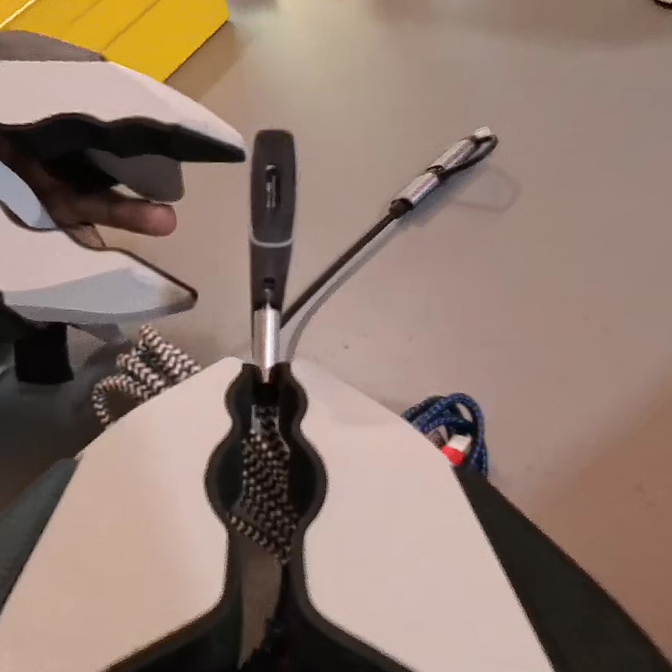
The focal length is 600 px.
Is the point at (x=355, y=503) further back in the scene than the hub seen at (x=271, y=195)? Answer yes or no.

No.

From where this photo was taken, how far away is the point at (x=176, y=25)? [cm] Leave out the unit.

52

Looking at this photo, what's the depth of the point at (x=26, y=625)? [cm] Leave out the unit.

6

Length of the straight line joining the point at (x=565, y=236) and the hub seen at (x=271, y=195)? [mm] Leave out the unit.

180

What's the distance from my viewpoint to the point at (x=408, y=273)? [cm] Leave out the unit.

28

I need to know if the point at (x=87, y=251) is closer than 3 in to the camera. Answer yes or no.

No.

